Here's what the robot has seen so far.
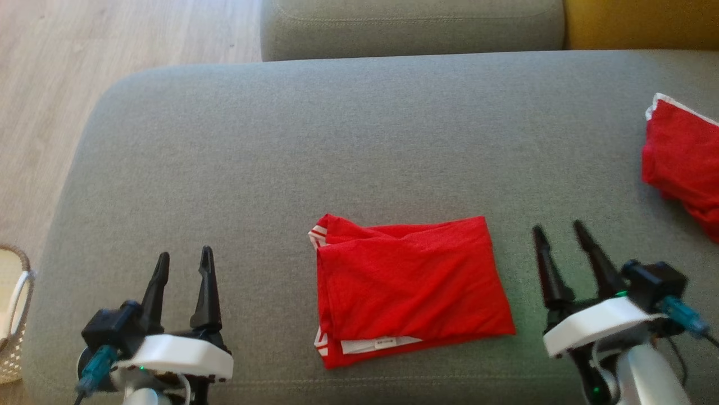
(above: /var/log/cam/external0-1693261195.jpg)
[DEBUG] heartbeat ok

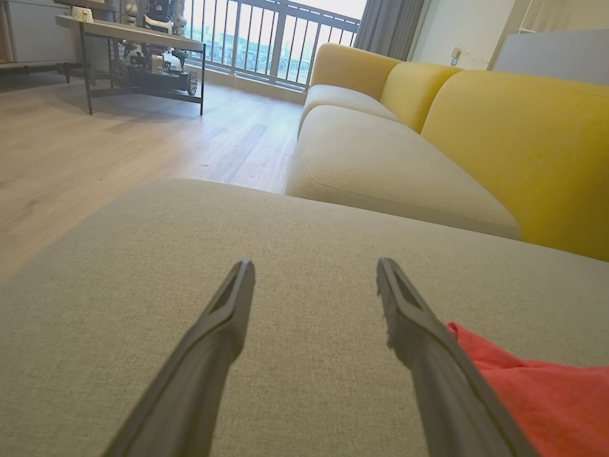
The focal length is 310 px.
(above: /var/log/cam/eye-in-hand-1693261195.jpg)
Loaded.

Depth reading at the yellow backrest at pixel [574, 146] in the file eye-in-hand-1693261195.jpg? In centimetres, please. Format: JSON {"value_cm": 68.9}
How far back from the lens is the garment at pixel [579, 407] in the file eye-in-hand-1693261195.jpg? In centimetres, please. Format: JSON {"value_cm": 18.7}
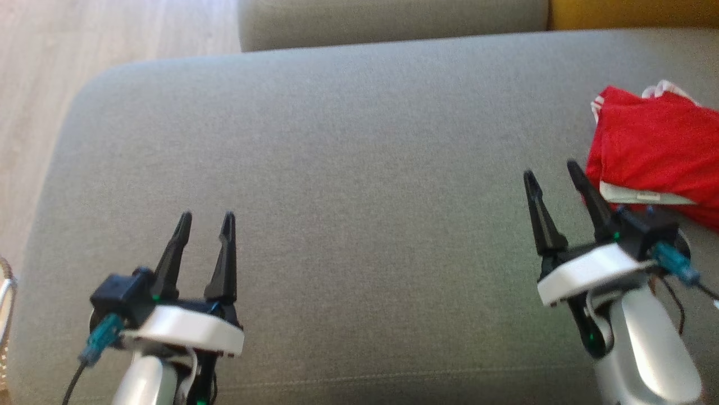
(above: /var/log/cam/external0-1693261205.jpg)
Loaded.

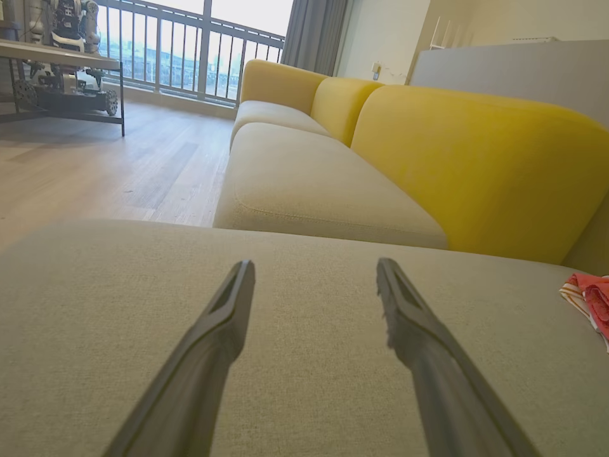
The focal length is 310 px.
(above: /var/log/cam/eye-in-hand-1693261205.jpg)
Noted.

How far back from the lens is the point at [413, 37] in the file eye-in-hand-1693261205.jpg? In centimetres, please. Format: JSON {"value_cm": 184.1}
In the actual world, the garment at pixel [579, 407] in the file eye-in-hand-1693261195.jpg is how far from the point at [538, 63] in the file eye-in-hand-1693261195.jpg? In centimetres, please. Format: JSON {"value_cm": 165.7}
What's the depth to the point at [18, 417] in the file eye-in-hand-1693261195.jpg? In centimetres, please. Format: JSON {"value_cm": 16.7}
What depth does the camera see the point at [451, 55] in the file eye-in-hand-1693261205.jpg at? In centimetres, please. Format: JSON {"value_cm": 147.7}
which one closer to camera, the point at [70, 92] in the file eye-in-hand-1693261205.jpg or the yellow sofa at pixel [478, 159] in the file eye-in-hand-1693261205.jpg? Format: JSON {"value": "yellow sofa at pixel [478, 159] in the file eye-in-hand-1693261205.jpg"}
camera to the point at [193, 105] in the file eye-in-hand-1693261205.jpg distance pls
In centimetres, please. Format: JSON {"value_cm": 360.1}
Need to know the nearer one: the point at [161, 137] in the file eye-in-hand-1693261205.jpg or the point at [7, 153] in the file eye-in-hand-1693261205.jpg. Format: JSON {"value": "point at [7, 153] in the file eye-in-hand-1693261205.jpg"}
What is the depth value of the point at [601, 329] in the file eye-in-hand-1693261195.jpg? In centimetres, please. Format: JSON {"value_cm": 32.4}
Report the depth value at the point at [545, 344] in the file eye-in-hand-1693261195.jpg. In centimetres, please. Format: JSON {"value_cm": 28.3}
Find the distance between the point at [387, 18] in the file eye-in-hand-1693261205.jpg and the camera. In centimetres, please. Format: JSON {"value_cm": 225.3}
